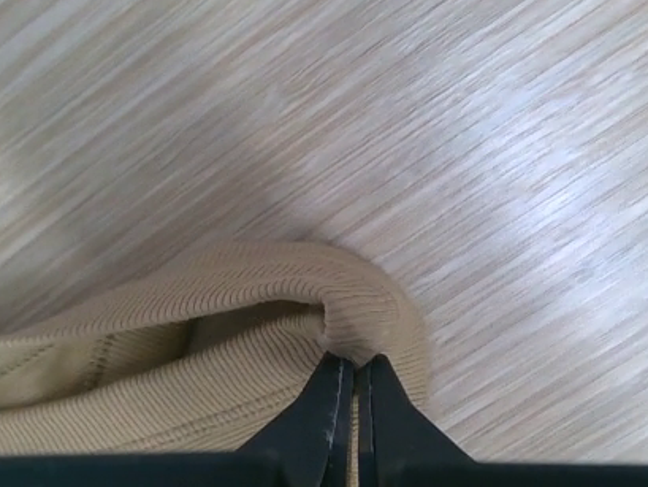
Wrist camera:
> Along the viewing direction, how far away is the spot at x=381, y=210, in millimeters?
164
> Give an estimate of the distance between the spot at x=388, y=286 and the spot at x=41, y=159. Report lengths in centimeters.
9.4
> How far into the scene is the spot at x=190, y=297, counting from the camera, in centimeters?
15.5
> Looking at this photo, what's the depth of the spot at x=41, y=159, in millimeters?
163
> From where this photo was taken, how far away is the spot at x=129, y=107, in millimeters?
160
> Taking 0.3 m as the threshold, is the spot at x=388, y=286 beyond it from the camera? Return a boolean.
False
